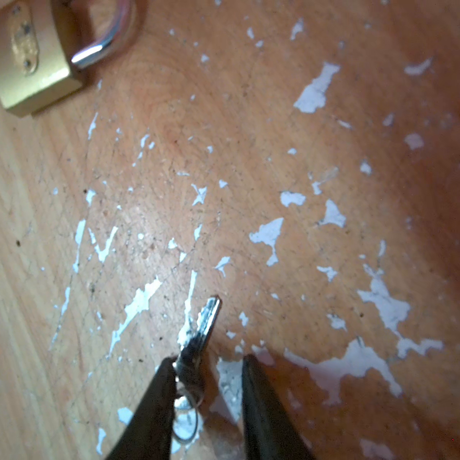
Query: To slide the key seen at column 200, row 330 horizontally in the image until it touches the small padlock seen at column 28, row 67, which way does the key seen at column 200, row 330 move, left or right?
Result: left
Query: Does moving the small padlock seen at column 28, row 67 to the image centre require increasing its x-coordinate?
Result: yes
